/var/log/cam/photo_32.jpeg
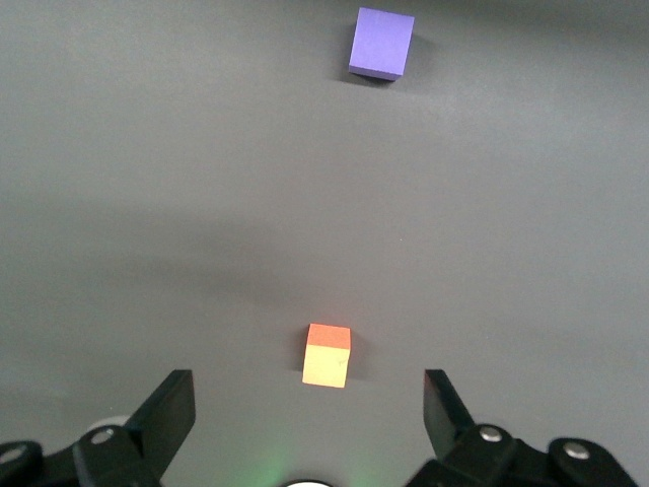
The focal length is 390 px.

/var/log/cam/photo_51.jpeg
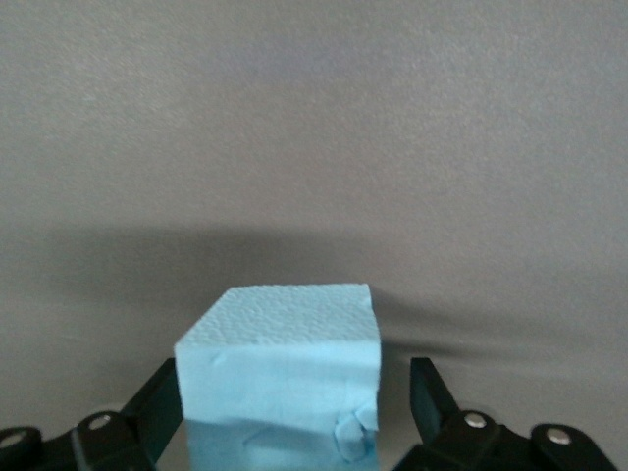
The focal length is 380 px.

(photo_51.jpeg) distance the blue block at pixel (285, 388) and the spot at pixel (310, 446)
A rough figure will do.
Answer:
2 centimetres
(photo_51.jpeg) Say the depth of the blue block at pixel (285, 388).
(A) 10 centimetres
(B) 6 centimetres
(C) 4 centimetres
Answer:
A
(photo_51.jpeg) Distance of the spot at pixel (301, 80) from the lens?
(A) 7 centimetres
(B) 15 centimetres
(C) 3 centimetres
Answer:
B
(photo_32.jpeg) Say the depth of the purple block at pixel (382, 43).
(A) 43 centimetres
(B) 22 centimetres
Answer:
A
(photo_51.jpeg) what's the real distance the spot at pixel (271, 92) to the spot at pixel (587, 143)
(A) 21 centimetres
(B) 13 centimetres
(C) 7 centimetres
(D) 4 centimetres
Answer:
B
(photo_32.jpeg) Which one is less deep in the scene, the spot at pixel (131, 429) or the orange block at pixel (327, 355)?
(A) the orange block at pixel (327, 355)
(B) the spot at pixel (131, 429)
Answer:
B
